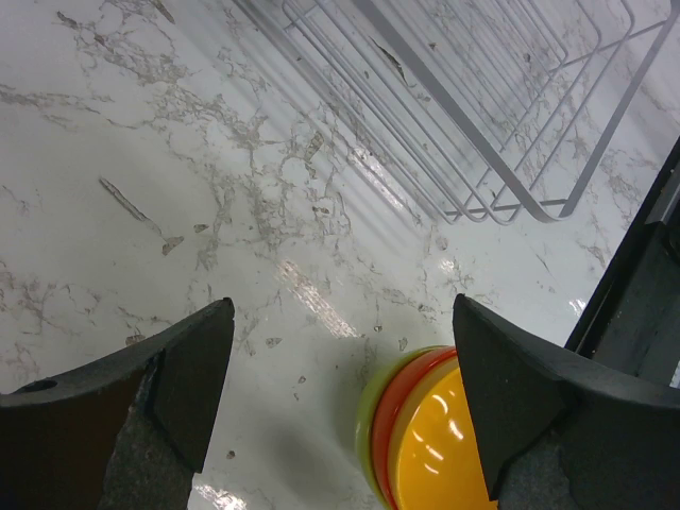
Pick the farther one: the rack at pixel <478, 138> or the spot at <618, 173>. the spot at <618, 173>
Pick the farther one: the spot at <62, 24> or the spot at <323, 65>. the spot at <323, 65>
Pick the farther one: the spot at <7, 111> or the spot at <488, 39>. the spot at <488, 39>
